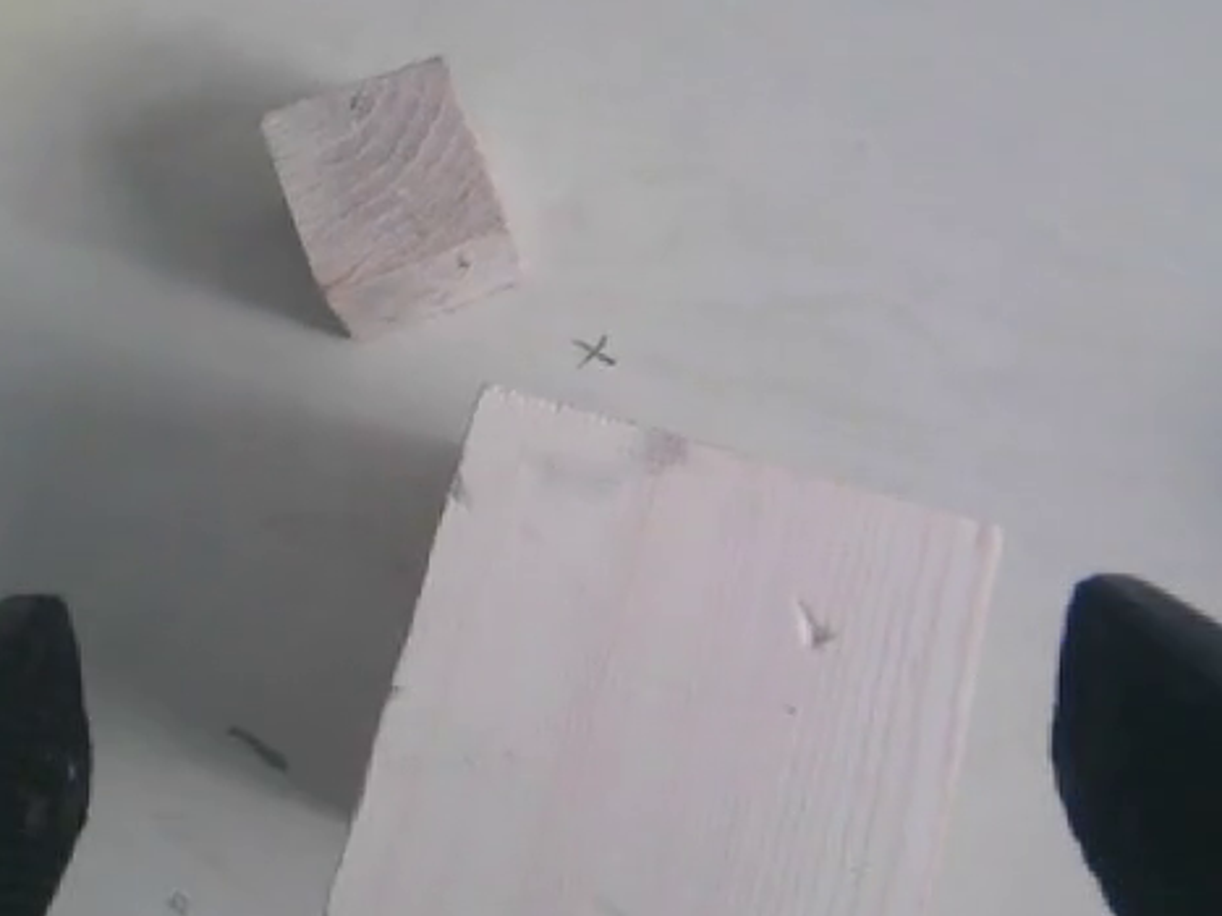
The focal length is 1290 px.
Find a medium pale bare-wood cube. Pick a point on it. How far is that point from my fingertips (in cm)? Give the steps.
Where the fingertips would meet: at (570, 679), depth ~ 12.0 cm
Medium pale bare-wood cube: at (665, 762), depth ~ 18.2 cm
Forward = object depth - fingertip depth = 18.2 - 12.0 = 6.2 cm
Right of the fingertips ~ 1.4 cm
Down from the fingertips ~ 2.9 cm
Straight-line distance = sqrt(forward**2 + right**2 + down**2) = sqrt(6.2**2 + 1.4**2 + 2.9**2) = 7.0 cm
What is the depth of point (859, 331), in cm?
28.1
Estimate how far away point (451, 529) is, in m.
0.19
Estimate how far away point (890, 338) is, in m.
0.28
